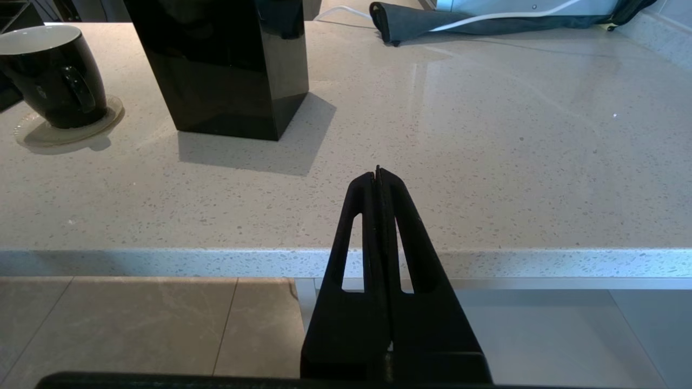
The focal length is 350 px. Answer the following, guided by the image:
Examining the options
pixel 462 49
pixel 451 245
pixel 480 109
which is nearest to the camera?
pixel 451 245

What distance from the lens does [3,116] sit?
17.64 inches

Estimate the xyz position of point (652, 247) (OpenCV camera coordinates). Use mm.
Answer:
(252, 44, 289)

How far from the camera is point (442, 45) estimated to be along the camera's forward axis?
0.618 m

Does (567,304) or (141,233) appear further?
(567,304)

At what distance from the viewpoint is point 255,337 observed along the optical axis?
110.3 cm

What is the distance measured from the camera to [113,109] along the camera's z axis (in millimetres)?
446

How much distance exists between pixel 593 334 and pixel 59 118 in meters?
1.476

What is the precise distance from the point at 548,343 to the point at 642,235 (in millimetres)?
1024

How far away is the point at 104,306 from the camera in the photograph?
46.46 inches

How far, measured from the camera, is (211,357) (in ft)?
3.485

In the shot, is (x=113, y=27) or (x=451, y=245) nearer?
(x=451, y=245)

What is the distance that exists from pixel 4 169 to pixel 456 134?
49.6 cm

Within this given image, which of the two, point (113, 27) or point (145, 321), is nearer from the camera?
point (113, 27)

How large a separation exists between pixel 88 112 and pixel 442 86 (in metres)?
0.457

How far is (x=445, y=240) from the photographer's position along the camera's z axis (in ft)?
0.965

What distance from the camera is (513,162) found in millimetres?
372

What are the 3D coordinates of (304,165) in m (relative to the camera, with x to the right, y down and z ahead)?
(-0.048, -0.031, 0.365)

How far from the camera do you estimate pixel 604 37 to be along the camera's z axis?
66.0 cm

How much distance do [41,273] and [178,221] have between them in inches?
4.93

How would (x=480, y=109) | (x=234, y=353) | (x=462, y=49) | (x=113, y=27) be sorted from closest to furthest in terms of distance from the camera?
1. (x=480, y=109)
2. (x=462, y=49)
3. (x=113, y=27)
4. (x=234, y=353)

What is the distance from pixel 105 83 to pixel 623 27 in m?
0.925

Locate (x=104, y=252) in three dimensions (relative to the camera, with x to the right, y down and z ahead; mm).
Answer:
(-204, 48, 286)
